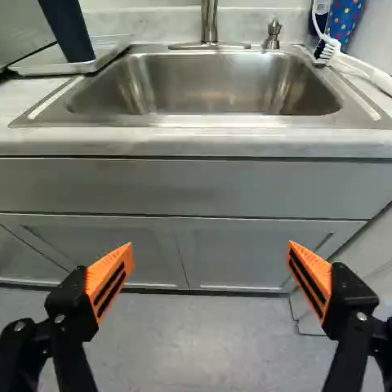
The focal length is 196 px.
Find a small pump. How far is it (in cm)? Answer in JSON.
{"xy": [271, 37], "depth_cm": 60.3}
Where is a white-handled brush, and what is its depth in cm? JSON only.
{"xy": [379, 79], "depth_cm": 38.5}
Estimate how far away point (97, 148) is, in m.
0.31
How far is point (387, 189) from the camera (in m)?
0.36
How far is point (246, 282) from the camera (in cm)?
82.2
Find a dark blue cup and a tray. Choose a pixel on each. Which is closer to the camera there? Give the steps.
Dark blue cup: pixel (70, 29), depth ≈ 44.0 cm
Tray: pixel (106, 55), depth ≈ 51.5 cm
Depths: 44.0 < 51.5
Closer: dark blue cup
